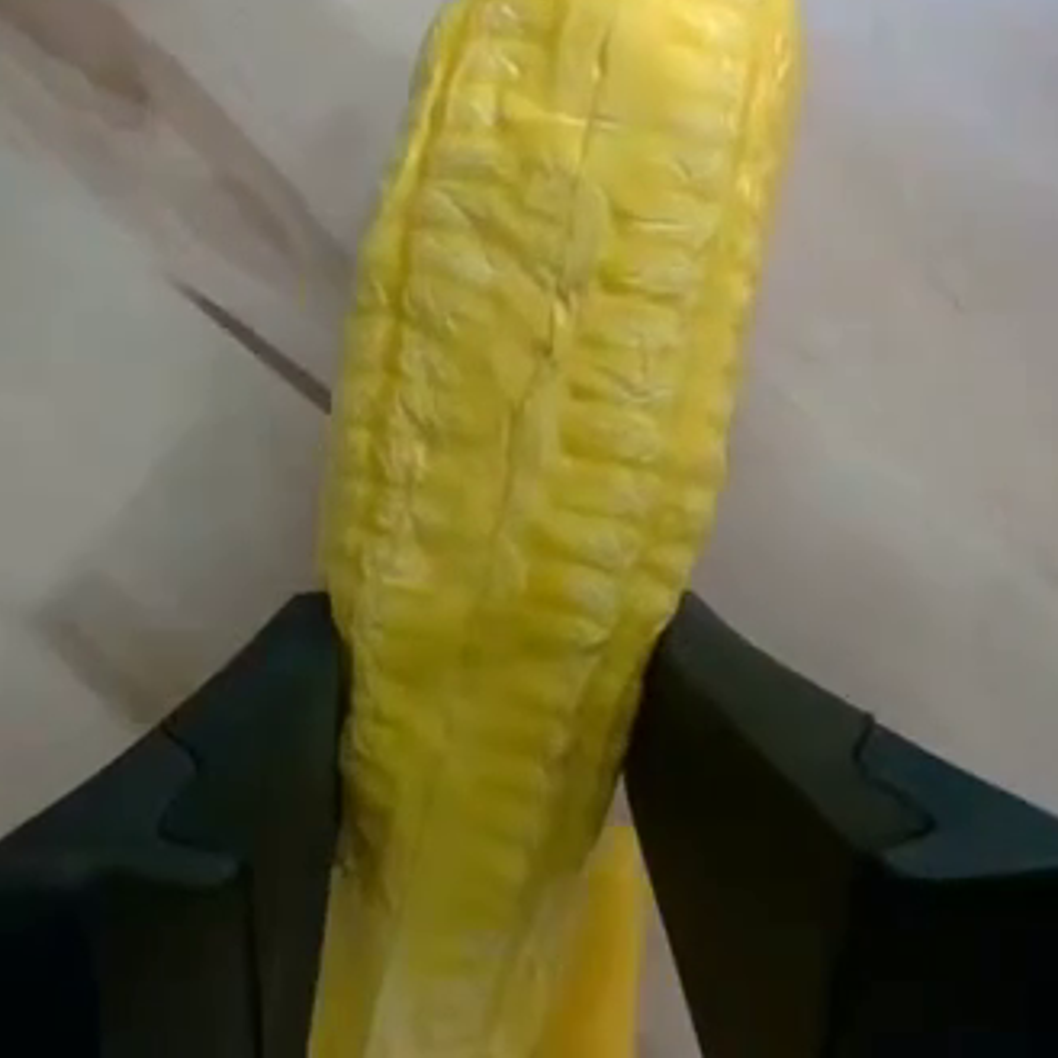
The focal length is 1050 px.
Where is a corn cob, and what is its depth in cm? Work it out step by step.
Pixel: (545, 413)
Edges: (332, 455), (712, 522)
Size in pixels = sqrt((712 - 332)^2 + (522 - 455)^2) = 386 px
Real size: about 3.5 cm
Distance = focal length * real size / size in pixels = 1050 * 3.5 / 386 = 9.5 cm
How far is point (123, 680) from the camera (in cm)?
12.6
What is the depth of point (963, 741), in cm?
13.0
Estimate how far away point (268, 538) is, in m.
0.130
